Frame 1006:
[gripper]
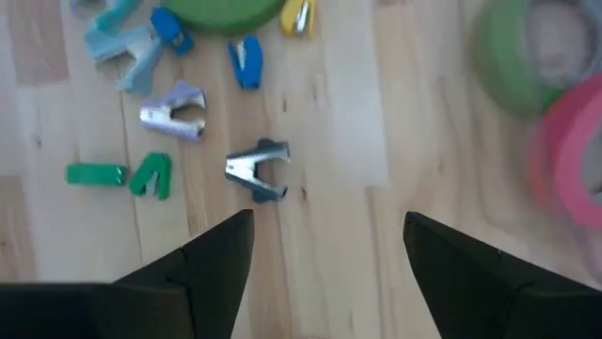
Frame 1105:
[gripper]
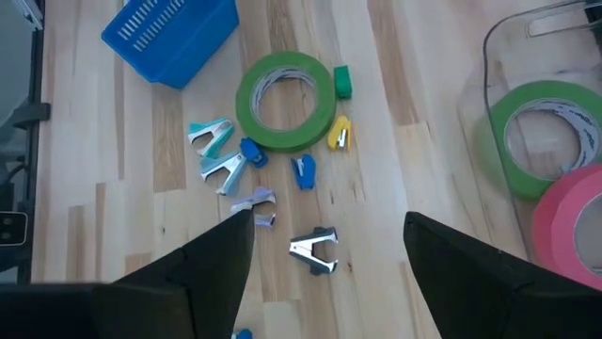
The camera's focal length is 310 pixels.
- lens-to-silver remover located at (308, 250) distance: 32.9 cm
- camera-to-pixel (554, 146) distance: 31.6 cm
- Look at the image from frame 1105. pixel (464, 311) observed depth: 7.4 cm
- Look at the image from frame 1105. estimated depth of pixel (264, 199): 35.2 cm
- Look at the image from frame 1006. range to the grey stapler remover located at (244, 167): 24.5 cm
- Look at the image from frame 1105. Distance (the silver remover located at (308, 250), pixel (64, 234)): 33.6 cm
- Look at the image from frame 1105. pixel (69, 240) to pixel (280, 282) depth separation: 6.0 cm
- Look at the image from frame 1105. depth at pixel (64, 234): 40.7 cm
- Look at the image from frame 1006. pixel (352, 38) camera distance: 25.6 cm
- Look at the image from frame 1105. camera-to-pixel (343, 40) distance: 38.4 cm
